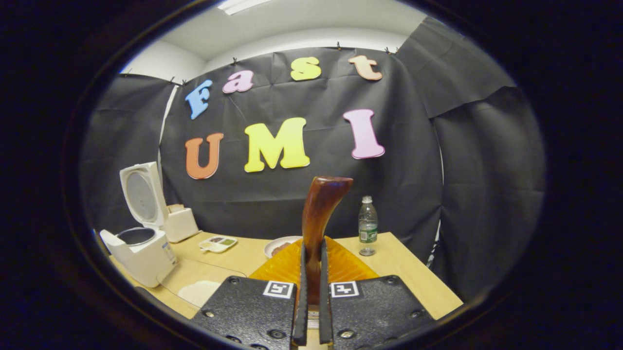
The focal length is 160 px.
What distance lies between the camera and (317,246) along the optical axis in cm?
12.1

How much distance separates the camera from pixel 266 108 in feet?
2.693

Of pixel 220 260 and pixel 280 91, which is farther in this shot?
pixel 280 91

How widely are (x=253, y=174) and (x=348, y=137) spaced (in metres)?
0.530

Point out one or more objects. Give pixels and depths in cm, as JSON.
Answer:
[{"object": "wooden spoon", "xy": [319, 218], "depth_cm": 11.5}]

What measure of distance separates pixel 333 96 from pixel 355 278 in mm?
937

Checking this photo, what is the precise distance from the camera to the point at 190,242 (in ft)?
1.763

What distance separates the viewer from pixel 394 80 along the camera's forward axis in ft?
2.337

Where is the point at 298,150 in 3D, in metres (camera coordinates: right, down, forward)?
(-0.071, -0.157, 0.777)

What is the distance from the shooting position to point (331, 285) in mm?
64

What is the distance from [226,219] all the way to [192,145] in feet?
1.989

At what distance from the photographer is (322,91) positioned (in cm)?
79.8

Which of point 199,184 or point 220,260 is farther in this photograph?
point 199,184

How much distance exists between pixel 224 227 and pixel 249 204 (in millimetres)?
232

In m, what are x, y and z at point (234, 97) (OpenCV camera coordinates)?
(-0.510, -0.602, 0.812)

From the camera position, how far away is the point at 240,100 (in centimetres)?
81.3

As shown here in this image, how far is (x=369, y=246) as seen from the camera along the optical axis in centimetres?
45.0

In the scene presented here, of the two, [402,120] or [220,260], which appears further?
[402,120]
